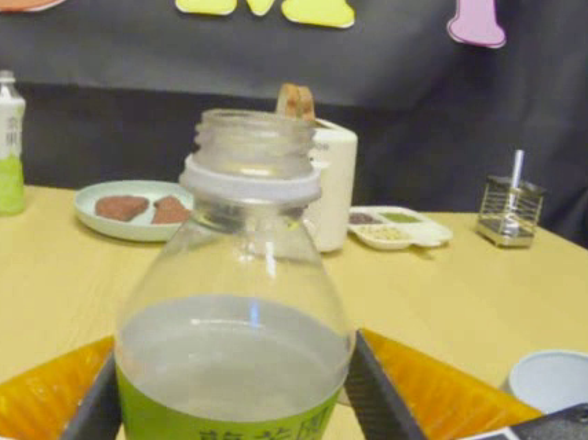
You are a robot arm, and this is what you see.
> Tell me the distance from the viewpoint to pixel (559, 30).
84.6 cm
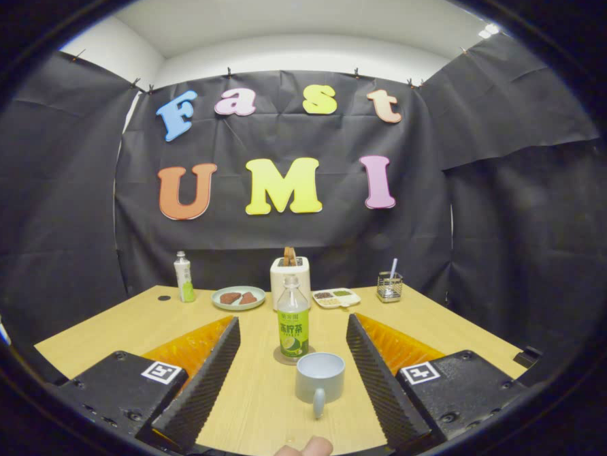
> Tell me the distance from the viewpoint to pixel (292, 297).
38.2 cm
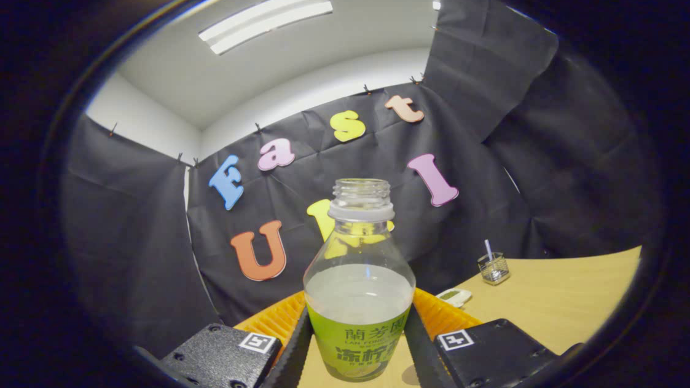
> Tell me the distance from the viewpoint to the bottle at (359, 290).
8.5 cm
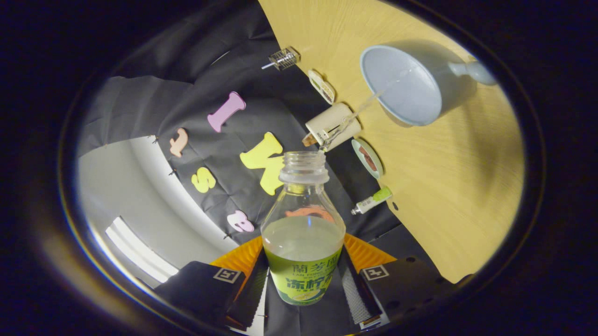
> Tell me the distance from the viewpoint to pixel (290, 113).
68.6 cm
